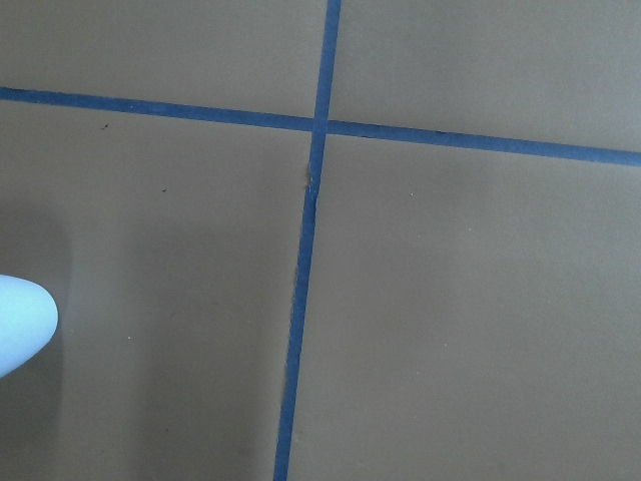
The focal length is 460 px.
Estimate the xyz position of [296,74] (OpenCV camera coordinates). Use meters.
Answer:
(-0.018, -0.122, 0.343)

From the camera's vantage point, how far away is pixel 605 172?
34.0 centimetres

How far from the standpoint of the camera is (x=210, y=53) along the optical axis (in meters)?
0.345

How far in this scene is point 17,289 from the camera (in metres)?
0.306

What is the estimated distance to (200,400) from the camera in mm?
344

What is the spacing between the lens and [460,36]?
0.342m

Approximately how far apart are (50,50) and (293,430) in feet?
1.106

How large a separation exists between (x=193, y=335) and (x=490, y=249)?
0.228 meters

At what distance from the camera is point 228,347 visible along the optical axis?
343 mm

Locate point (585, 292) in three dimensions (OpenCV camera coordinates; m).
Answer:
(0.193, 0.039, 0.339)

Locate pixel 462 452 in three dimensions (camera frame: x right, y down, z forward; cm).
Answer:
(10.3, 15.7, 34.0)

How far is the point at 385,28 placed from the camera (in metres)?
0.343

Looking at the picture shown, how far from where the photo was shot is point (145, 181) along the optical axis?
34.5 centimetres

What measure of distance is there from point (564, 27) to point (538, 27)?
19 millimetres

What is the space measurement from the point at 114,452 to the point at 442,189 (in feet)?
1.022

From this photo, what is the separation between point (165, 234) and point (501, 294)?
0.825 feet

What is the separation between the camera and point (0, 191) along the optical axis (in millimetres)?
346

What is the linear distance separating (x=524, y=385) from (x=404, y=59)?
0.255 m
